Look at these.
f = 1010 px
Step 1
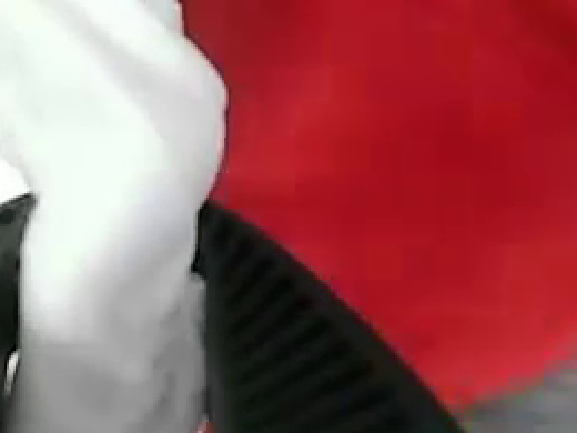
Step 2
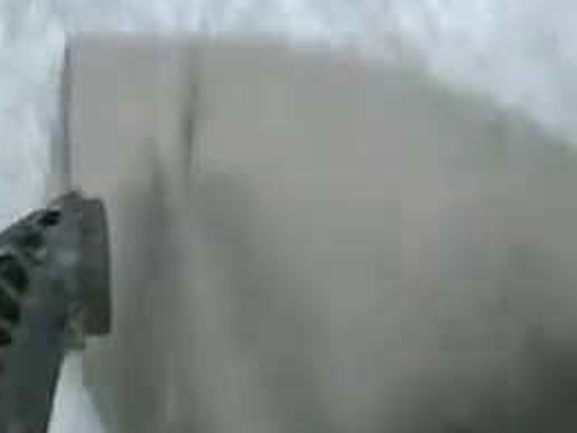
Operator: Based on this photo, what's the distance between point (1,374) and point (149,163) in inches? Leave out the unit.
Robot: 2
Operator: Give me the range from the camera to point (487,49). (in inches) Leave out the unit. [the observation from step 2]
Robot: 6
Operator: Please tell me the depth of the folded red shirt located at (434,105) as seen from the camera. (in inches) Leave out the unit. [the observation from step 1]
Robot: 8
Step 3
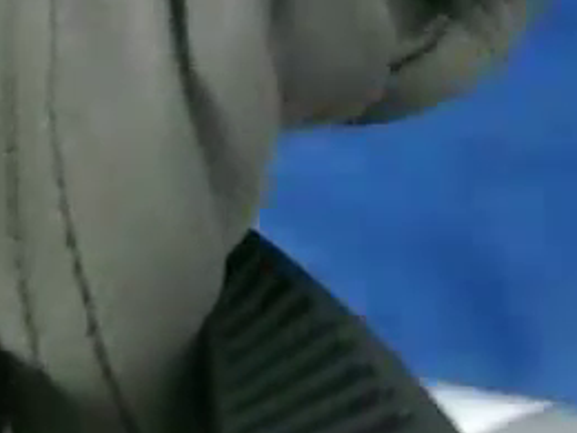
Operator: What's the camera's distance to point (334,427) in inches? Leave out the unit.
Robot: 4
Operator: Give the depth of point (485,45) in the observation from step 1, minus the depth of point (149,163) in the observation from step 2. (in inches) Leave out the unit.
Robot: 2
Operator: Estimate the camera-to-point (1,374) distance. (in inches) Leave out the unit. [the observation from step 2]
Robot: 4
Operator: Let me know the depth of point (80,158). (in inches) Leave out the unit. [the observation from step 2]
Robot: 6
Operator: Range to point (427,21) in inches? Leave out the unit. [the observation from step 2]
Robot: 6
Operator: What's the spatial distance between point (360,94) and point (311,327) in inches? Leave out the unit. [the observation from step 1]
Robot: 4
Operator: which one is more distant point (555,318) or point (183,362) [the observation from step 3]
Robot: point (555,318)
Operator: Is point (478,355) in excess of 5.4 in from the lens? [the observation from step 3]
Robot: yes
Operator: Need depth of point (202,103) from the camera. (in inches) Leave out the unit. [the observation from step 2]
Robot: 6
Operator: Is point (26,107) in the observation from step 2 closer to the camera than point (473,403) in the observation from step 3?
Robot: yes
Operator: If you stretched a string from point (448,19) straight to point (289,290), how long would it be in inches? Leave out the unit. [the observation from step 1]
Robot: 4
